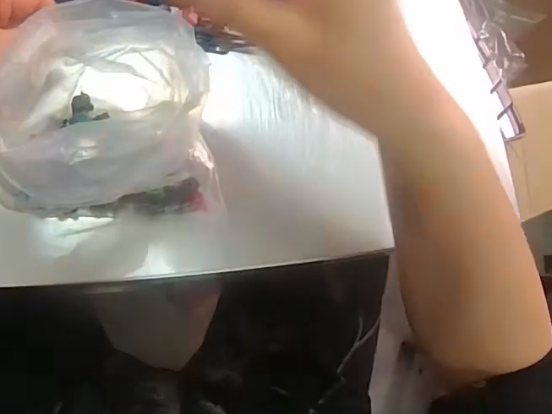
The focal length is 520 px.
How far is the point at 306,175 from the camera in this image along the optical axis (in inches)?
15.93

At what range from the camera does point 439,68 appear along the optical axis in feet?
1.369

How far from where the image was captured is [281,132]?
39.9cm

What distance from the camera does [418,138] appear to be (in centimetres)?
23.0

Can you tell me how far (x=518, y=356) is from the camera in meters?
0.287

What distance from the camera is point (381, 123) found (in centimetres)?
22.5

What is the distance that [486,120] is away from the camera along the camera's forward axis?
0.428m

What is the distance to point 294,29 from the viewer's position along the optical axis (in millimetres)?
192
